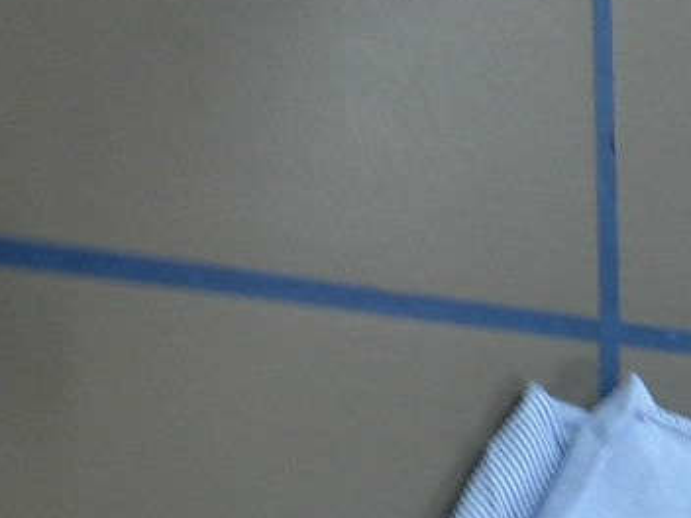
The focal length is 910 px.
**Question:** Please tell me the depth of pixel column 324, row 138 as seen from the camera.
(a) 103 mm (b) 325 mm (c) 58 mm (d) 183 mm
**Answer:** (b)

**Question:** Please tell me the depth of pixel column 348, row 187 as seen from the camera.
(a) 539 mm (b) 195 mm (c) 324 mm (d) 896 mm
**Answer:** (c)

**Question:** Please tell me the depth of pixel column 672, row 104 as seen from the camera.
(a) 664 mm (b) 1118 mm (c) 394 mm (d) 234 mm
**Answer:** (c)

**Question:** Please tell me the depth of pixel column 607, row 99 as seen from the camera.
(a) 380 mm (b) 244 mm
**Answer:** (a)

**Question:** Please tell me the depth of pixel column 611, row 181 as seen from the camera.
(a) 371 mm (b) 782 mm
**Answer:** (a)

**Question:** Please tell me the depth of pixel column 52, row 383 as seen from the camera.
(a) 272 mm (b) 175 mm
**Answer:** (a)

